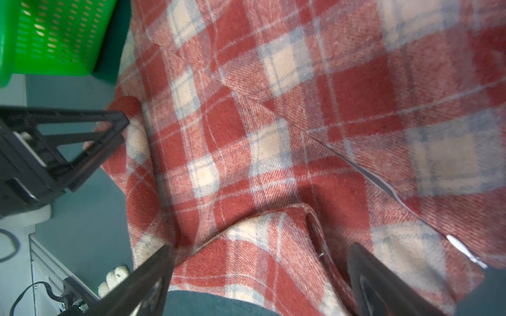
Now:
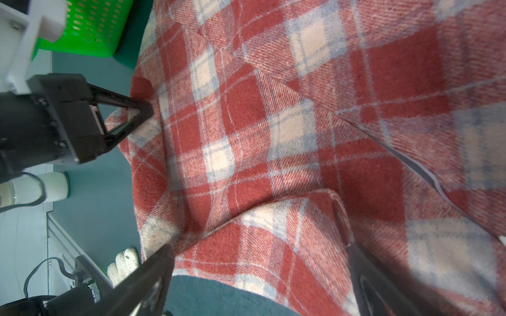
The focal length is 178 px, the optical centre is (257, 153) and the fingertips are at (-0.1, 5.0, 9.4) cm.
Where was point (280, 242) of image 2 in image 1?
[264, 253]
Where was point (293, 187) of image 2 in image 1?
[274, 201]
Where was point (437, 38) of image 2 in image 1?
[388, 66]
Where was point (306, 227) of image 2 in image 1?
[284, 239]
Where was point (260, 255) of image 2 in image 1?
[247, 265]
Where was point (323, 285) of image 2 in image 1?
[302, 291]
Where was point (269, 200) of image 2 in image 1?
[252, 214]
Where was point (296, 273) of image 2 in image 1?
[280, 281]
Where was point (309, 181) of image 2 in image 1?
[287, 194]
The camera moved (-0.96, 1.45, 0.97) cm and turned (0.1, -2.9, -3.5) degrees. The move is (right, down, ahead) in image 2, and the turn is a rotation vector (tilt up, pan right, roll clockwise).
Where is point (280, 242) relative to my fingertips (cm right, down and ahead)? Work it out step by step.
In image 1: (264, 253)
Lens distortion: small
With the camera's turn undone = (264, 253) rotated by (-0.1, 2.9, 3.5) degrees = (267, 254)
Parallax in x = 267 − 280 = -13 px
Pixels from centre = 267 − 257 = 10 px
Depth = (focal length × move right − pixels from centre × move ahead) ÷ parallax = (178 × (-0.96) − 10 × 0.97) ÷ (-13) = (-170.88 − 9.7) ÷ (-13) = -180.58 ÷ (-13) = 13.9 cm
Right of the camera ≈ 1.8 cm
Down from the camera ≈ 6.6 cm
Offset = (right, down, depth) − fingertips = (1.8, 6.6, 13.9) − (-0.1, 5.0, 9.4) = (1.9, 1.6, 4.5) cm
Between the fingers? no
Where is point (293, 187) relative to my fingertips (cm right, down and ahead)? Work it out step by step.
In image 1: (274, 201)
Lens distortion: small, but non-square pixels can throw off triangulation
Estimated depth ≈ 14.6 cm
Right of the camera = (x − centre x) × depth ÷ focal length = (293 − 257) × 14.6 ÷ 178 = 3.0 cm
Down from the camera = (y − centre y) × depth ÷ focal length = (187 − 153) × 14.6 ÷ 178 = 2.8 cm
Offset = (right, down, depth) − fingertips = (3.0, 2.8, 14.6) − (-0.1, 5.0, 9.4) = (3.1, -2.2, 5.2) cm
Between the fingers? no
